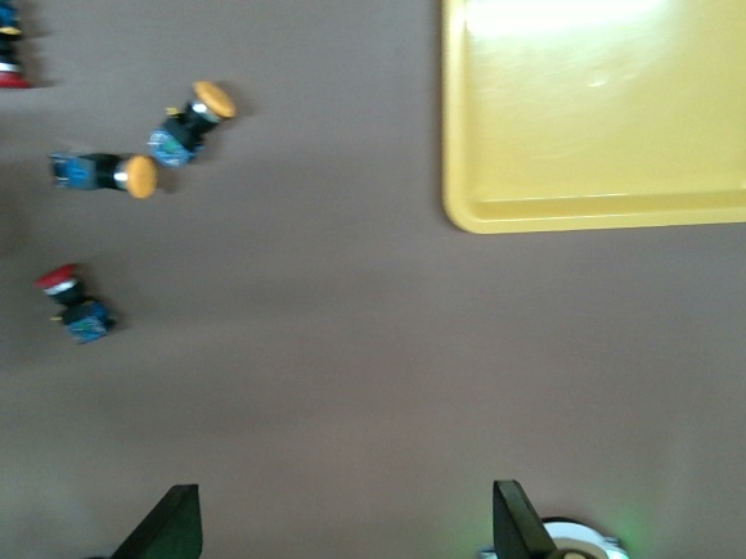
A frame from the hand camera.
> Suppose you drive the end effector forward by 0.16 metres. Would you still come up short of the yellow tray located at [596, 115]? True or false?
True
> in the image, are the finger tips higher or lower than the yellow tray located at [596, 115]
The finger tips are lower in the image.
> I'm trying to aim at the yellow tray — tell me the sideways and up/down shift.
It needs 0.210 metres right and 0.203 metres up.
